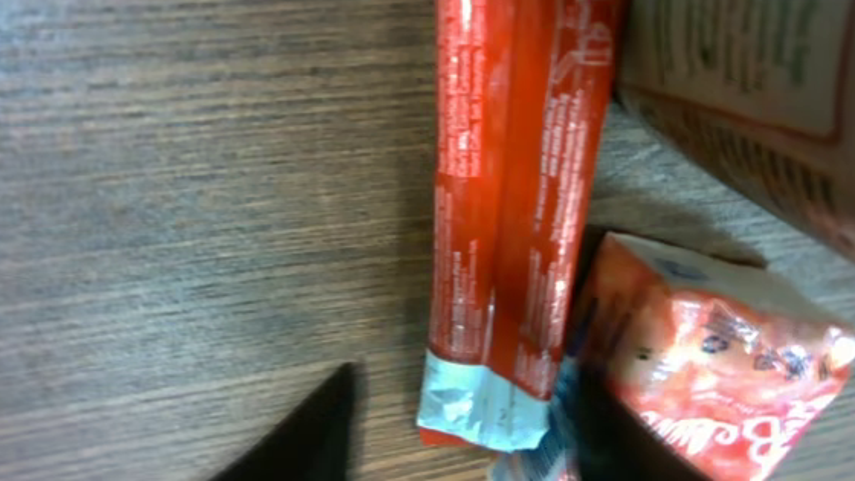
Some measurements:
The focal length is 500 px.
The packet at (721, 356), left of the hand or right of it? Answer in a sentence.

To center on the packet at (721, 356), the arm must translate right.

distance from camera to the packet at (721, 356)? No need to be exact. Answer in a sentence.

The camera sees the packet at (721, 356) at a depth of 9 cm.

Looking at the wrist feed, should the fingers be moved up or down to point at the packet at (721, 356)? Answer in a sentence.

In the gripper's camera frame, the direction toward the packet at (721, 356) is up.

